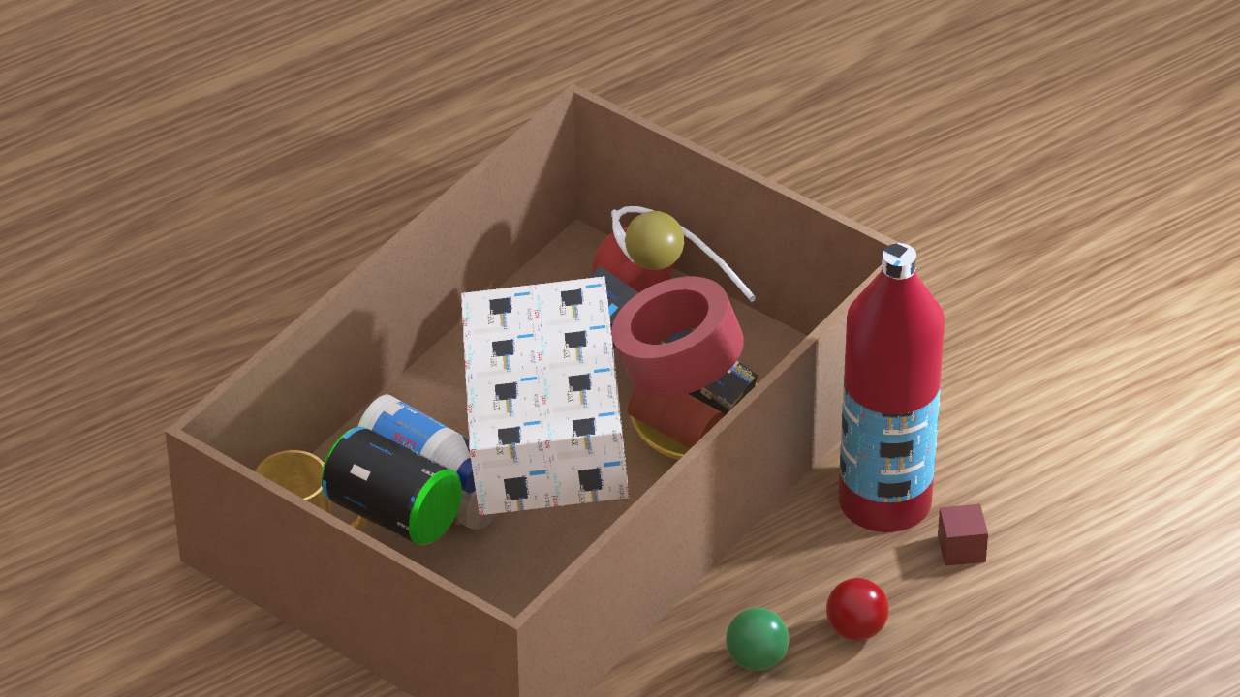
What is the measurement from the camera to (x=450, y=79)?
166.77 inches

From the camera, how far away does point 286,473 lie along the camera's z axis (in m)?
3.735

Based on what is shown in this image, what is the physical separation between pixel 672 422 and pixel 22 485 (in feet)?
2.020

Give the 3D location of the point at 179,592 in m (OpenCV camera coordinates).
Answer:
(-0.404, 0.224, 3.713)

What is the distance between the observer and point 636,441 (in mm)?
3847

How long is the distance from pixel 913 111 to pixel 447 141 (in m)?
0.484

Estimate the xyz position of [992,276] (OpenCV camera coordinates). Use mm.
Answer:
(370, -72, 4015)

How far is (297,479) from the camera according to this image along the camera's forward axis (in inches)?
147.32

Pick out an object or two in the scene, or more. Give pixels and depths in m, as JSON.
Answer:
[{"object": "ball", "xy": [757, 639], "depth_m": 3.603}]

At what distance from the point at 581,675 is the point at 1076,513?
1.687ft

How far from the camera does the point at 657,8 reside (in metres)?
4.320

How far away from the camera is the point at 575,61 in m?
4.257

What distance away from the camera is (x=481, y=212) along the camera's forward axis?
3.909m

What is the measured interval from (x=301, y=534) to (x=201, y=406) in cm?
16.3

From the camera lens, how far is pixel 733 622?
3.621m

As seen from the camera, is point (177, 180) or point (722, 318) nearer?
point (722, 318)

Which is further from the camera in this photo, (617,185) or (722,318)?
(617,185)

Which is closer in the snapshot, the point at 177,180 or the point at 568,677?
the point at 568,677
